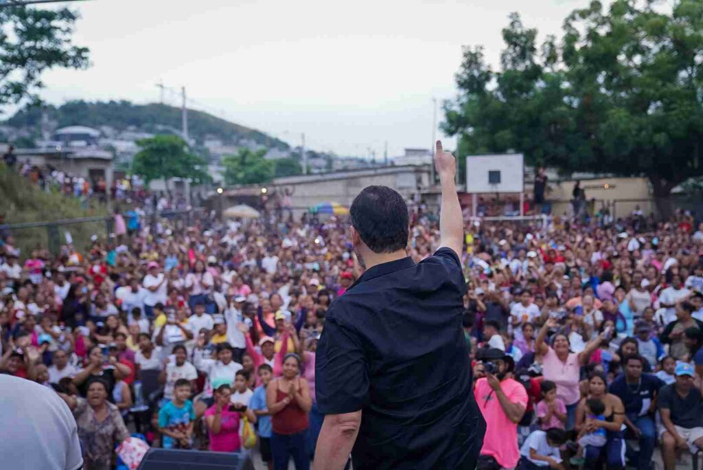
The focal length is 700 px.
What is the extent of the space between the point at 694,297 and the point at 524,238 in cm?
956

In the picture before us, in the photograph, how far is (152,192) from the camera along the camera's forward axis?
35.4 m

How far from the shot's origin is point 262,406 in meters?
6.61

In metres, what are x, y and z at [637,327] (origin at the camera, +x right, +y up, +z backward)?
(3.24, -1.05, -7.91)

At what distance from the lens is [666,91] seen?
23.9 meters

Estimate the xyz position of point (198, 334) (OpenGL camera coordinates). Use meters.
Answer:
(-2.02, -1.32, -9.20)

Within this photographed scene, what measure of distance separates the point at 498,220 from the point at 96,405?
1745cm

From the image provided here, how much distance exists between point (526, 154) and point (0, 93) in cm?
1869

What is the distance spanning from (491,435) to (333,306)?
422 centimetres

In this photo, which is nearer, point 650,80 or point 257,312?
point 257,312

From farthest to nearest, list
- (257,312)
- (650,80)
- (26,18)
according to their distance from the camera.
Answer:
(650,80) > (26,18) > (257,312)

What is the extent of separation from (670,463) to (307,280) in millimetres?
6724

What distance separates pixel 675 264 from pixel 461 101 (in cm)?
1951

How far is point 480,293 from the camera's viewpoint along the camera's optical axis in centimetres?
1016

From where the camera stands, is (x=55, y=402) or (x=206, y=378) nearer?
(x=55, y=402)

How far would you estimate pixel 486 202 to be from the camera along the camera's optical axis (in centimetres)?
2762

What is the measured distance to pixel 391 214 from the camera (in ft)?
6.38

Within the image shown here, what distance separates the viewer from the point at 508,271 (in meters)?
12.3

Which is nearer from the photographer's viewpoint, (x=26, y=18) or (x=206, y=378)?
(x=206, y=378)

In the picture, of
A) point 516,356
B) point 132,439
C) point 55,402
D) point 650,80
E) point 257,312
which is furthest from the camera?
point 650,80

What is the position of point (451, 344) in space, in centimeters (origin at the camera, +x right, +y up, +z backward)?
(28, -30, -193)

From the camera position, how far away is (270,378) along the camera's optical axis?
22.0ft

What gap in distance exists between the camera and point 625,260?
1217 cm
